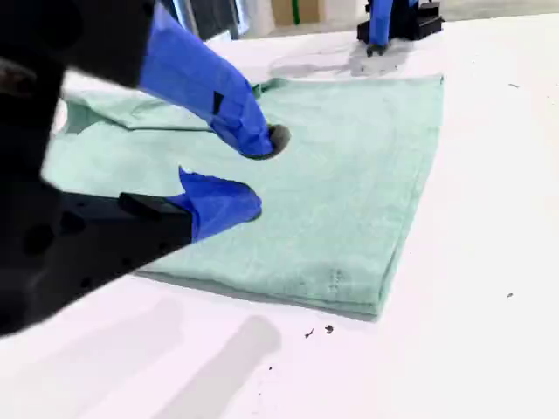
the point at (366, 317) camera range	0.106m
